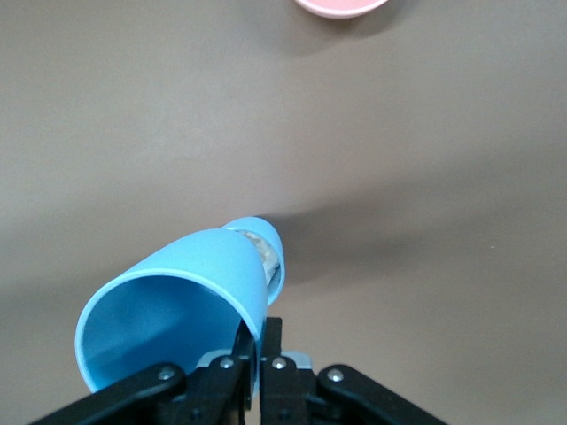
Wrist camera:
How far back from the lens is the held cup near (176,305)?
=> Approximately 0.210 meters.
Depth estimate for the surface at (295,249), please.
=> Estimated at 0.395 meters.
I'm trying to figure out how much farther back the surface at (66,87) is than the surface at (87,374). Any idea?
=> Roughly 0.231 meters.
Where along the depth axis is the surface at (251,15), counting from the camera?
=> It's 0.348 meters away.
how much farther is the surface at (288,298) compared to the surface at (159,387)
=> 0.305 meters farther.
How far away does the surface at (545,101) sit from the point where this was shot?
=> Its depth is about 0.355 meters.
